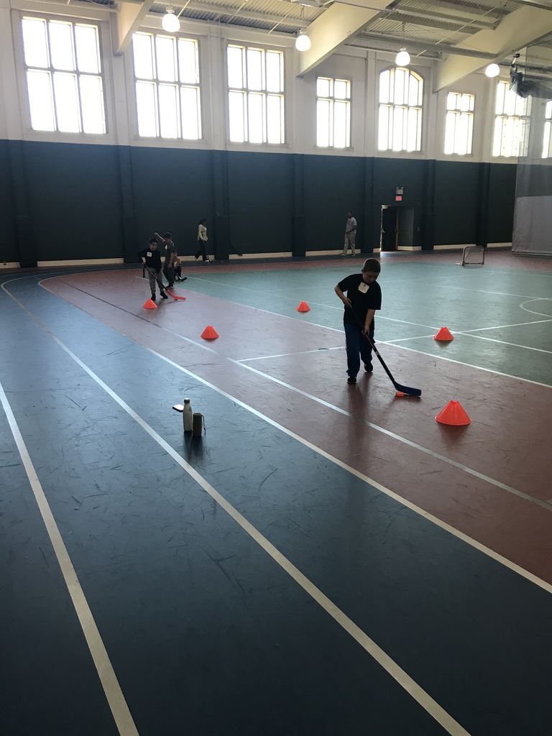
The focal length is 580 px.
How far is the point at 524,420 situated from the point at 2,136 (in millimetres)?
23514

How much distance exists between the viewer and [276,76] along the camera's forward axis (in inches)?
1084

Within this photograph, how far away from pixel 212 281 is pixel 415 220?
18173 mm

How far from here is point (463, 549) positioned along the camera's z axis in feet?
12.3

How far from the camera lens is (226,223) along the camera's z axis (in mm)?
27734

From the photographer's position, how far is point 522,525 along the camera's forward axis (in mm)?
4023

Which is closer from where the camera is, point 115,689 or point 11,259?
point 115,689

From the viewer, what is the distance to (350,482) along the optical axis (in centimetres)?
472

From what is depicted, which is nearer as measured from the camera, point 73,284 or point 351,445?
point 351,445

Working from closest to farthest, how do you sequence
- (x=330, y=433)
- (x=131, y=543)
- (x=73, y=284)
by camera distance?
(x=131, y=543) → (x=330, y=433) → (x=73, y=284)

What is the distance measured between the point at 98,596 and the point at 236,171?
26.5 metres

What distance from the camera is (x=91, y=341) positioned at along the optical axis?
10.1 metres

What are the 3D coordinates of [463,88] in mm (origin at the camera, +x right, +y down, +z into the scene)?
(10710, -15912, 33000)

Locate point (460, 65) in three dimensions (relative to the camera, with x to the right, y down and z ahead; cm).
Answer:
(955, -1569, 2998)

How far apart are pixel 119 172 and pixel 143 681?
25.2 metres

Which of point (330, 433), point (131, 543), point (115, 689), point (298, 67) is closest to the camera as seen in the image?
point (115, 689)

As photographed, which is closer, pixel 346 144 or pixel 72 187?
pixel 72 187

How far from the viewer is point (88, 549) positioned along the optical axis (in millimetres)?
3787

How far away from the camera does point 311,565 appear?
360 centimetres

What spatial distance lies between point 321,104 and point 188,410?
88.7 feet

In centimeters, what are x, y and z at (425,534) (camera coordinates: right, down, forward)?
(101, 113, 393)

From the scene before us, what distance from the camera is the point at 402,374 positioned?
26.1 feet

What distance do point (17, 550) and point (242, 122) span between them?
87.8ft
